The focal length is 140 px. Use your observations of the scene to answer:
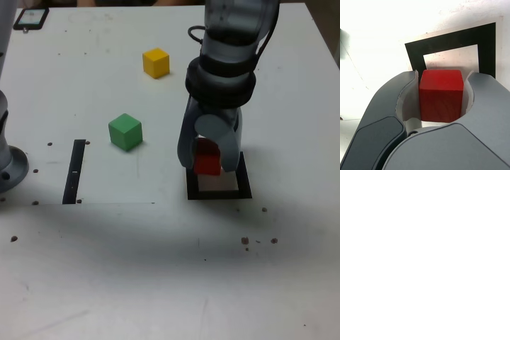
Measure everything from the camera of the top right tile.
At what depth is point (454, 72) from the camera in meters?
0.143

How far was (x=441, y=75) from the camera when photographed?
0.140 metres

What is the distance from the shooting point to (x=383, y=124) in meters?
0.070

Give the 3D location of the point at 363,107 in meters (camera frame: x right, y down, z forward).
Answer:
(-0.102, 0.038, 0.226)

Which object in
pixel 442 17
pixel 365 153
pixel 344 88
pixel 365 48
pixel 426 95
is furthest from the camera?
pixel 344 88

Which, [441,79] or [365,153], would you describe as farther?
[441,79]

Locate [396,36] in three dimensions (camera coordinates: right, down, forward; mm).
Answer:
(-33, -56, 159)

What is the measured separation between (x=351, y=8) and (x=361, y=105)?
143mm

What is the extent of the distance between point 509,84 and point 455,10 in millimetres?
109

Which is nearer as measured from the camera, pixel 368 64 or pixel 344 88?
pixel 368 64

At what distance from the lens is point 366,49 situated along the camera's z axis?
0.172 m

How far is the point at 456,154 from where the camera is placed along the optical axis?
0.052 meters

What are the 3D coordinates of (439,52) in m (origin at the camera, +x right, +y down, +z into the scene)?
(0.017, -0.038, 0.163)

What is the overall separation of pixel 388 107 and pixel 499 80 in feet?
0.480

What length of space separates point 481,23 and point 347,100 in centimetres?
22.0

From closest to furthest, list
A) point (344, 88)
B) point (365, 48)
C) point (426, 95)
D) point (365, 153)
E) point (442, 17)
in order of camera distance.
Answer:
1. point (365, 153)
2. point (426, 95)
3. point (442, 17)
4. point (365, 48)
5. point (344, 88)

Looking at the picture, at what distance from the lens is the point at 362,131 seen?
0.067m

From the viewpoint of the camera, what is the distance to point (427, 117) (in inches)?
5.15

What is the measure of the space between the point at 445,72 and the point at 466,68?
0.039 metres

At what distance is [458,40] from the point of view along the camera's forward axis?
154 mm

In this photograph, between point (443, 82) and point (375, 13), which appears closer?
point (443, 82)

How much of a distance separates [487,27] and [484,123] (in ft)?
0.385

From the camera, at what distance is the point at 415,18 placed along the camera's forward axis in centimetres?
14.7
